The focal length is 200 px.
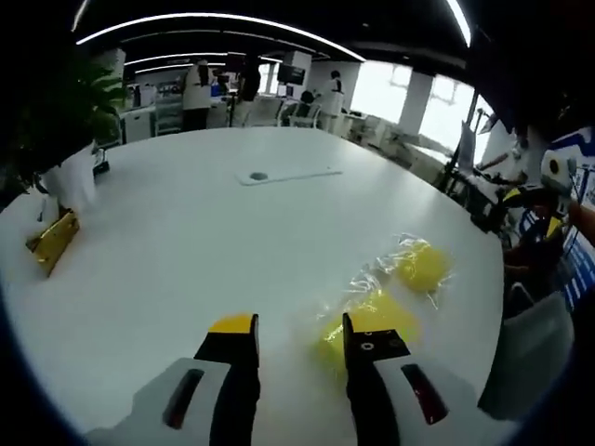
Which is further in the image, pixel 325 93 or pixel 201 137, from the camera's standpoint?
pixel 325 93

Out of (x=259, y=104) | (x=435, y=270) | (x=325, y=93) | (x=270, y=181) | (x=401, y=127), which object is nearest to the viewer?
(x=435, y=270)

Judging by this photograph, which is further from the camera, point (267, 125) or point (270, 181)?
point (267, 125)

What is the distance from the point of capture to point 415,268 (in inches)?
9.33

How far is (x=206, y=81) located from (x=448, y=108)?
4766mm

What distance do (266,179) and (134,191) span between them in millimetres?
312

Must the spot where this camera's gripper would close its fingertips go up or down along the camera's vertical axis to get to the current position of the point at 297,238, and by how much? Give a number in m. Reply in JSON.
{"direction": "up", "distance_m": 0.027}

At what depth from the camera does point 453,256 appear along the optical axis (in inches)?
13.01

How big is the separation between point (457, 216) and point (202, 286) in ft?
2.391

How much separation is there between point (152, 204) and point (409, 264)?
0.443 meters

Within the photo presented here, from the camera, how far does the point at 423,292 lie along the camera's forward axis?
242 millimetres

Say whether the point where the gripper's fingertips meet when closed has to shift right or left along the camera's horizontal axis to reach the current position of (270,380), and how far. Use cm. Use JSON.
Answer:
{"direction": "left", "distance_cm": 2.6}

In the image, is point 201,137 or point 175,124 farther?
point 175,124

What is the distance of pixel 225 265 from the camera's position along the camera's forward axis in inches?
9.10

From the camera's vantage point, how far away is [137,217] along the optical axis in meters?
0.255

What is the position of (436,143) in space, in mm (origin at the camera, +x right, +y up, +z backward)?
(3048, 1795, -3409)

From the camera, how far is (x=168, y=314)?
6.21 inches

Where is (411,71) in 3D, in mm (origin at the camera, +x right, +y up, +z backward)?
(2752, 3806, -3223)

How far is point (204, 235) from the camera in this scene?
262 mm

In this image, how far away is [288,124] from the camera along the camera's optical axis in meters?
2.922

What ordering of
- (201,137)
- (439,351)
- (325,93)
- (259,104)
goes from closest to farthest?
(439,351)
(201,137)
(259,104)
(325,93)

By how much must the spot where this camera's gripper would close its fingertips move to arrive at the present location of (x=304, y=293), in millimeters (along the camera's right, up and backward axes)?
(6, -32, -97)

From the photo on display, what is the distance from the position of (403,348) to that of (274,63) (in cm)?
755.0

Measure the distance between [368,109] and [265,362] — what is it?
18.808ft

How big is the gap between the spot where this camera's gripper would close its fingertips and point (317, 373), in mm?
96

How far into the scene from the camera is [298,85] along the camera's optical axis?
3.314m

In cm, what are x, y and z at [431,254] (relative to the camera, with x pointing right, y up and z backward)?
(20.7, -4.9, -26.1)
